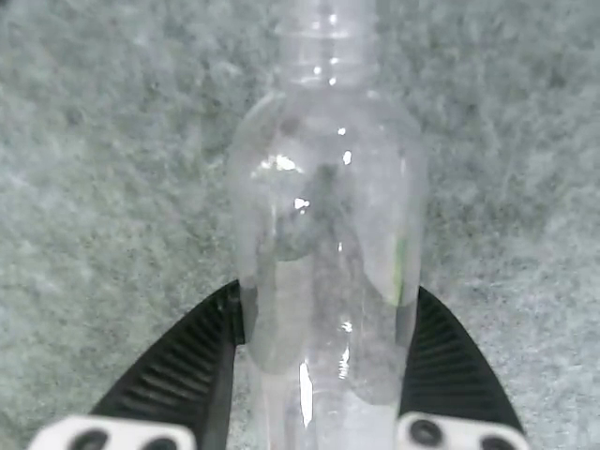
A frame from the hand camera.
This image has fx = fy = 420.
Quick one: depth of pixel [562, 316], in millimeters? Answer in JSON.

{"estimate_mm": 134}

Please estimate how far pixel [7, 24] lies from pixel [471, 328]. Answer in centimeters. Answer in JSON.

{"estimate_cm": 15.2}

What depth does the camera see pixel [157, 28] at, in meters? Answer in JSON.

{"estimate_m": 0.101}

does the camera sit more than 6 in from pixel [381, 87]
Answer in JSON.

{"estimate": false}

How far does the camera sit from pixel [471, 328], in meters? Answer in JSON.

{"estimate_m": 0.136}

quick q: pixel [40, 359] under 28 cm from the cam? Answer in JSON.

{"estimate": true}

